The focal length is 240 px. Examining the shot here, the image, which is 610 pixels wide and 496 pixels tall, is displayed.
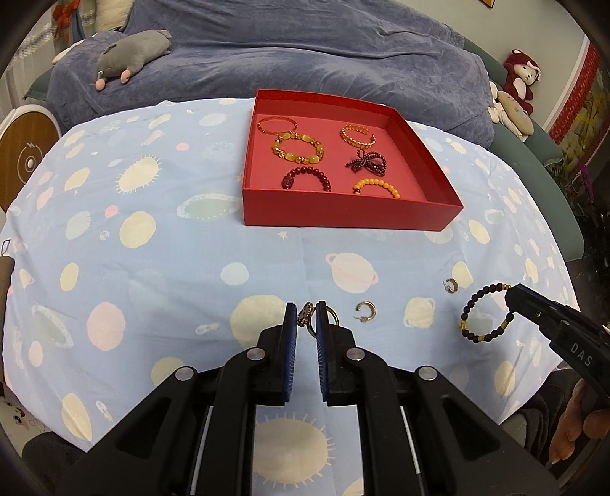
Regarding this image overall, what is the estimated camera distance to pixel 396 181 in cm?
29.9

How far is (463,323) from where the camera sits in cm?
19.7

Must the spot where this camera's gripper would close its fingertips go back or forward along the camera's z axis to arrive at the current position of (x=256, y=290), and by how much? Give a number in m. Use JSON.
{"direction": "forward", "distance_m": 0.059}

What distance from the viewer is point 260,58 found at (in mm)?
676

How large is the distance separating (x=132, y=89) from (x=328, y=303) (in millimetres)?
1012

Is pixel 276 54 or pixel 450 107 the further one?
pixel 450 107

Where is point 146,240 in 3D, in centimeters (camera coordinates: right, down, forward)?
(-15.6, -0.8, 19.4)

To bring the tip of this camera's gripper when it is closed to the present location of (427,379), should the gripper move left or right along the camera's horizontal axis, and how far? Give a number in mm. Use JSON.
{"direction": "right", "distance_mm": 40}

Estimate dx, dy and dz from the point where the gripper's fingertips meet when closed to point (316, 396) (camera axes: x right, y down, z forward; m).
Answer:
(0.009, 0.077, 0.021)

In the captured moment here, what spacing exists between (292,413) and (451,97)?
4.385 ft

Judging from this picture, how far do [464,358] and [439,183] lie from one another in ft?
0.70

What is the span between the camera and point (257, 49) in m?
0.75

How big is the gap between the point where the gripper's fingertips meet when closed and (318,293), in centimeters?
6.8

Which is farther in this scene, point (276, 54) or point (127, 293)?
point (276, 54)

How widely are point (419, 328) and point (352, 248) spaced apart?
0.338 ft

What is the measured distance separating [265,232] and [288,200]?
0.04m

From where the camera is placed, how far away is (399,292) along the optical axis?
0.21m

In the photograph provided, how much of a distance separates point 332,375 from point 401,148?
370 millimetres

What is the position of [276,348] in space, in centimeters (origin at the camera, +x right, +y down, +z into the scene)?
(-1.1, 3.9, 8.4)

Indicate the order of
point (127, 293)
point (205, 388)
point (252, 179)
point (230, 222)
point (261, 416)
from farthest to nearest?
point (252, 179) > point (230, 222) > point (127, 293) > point (261, 416) > point (205, 388)

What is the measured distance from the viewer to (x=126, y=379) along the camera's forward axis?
4.93 inches

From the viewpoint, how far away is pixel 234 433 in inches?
1.72

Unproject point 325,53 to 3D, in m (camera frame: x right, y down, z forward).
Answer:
(0.096, -0.952, 0.854)

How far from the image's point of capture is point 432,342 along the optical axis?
18.7 centimetres

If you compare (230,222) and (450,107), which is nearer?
(230,222)

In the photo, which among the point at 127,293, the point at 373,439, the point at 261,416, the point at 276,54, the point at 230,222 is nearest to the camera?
the point at 373,439

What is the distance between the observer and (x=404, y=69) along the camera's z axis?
2.861ft
